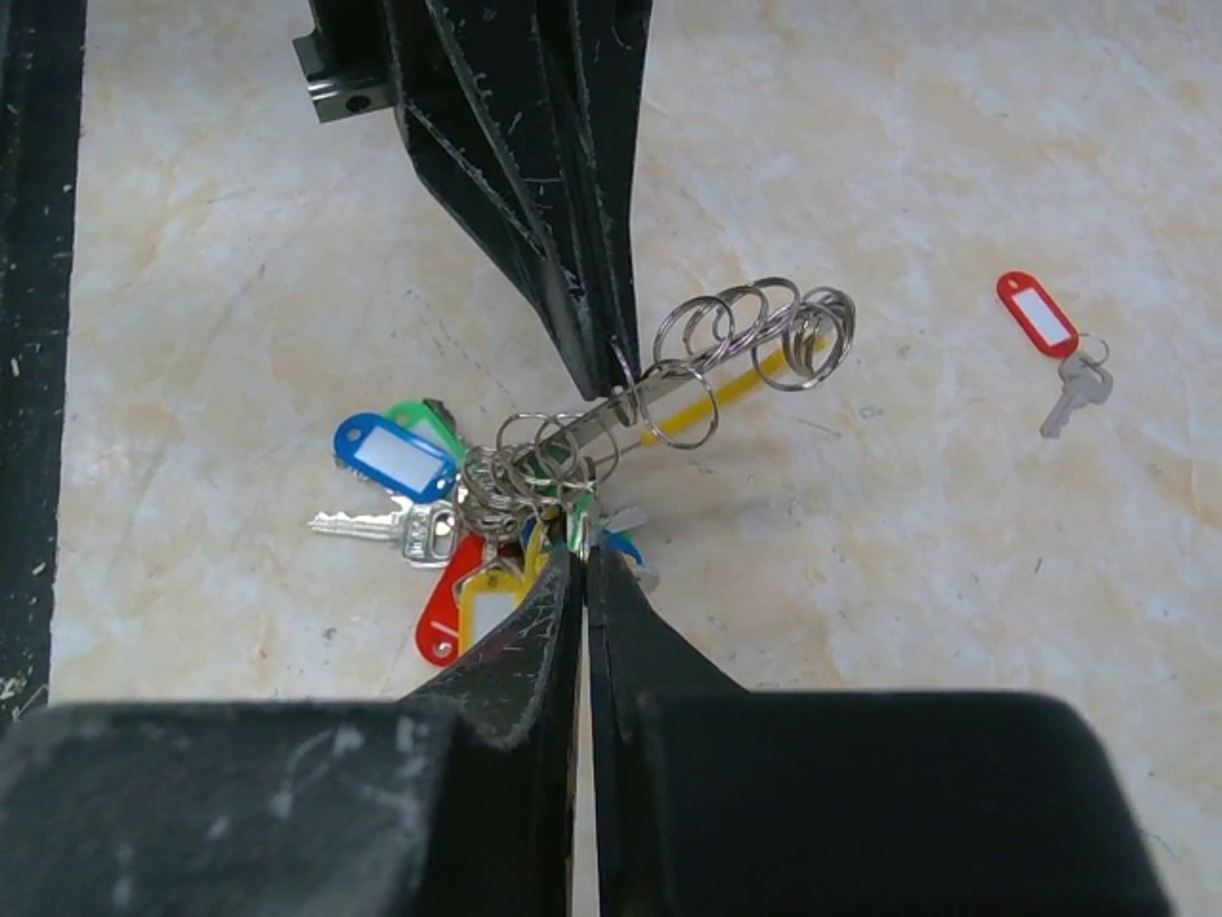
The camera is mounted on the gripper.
1. Using a camera-centered coordinate system with x right, y down, z forward, where is the silver key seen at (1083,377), in m?
(0.218, -0.040, 0.342)
